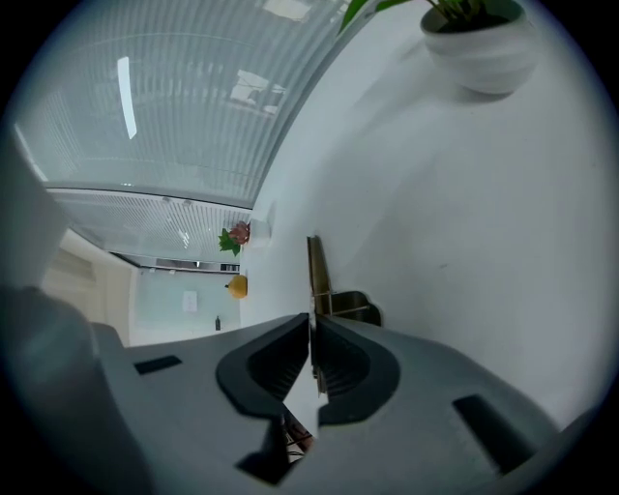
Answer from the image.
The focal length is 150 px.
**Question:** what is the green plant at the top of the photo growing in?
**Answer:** it's growing in a rounded white pot.

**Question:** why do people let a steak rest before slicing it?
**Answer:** resting helps the meat hold on to more of its juices when it's cut.

**Question:** Is the spot at (212, 271) farther from the camera than the spot at (278, 172), or is it the other way around?
**Answer:** The spot at (212, 271) is the more distant one.

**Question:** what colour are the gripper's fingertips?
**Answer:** the gripper's fingertips are black.

**Question:** Which one is farther, camera-wise: the spot at (311, 176) or the spot at (414, 177)?
**Answer:** The spot at (311, 176) is the farther one.

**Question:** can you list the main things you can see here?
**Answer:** there's a gripper with two fingers, a white surface, potted plants, a shiny brownish metallic-looking object, a small yellow-orange object and window blinds.

**Question:** Is it the case that the spot at (303, 192) lies farther from the camera than the spot at pixel (238, 285)? (Y/N)
**Answer:** N

